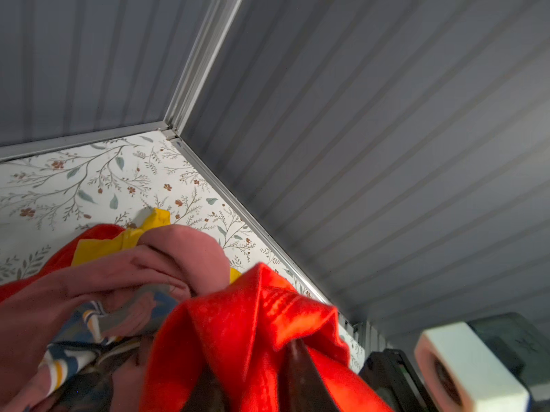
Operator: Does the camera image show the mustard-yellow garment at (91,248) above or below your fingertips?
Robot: above
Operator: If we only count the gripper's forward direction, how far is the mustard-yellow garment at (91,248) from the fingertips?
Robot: 158 mm
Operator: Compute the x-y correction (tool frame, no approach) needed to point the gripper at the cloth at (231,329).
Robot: left by 7 mm and up by 24 mm
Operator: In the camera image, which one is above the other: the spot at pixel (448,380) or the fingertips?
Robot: the fingertips
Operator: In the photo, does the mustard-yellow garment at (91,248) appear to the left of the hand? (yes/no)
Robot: yes
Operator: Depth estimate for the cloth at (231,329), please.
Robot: 71 mm
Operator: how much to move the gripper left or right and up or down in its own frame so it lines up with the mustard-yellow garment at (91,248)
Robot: left by 188 mm and down by 71 mm
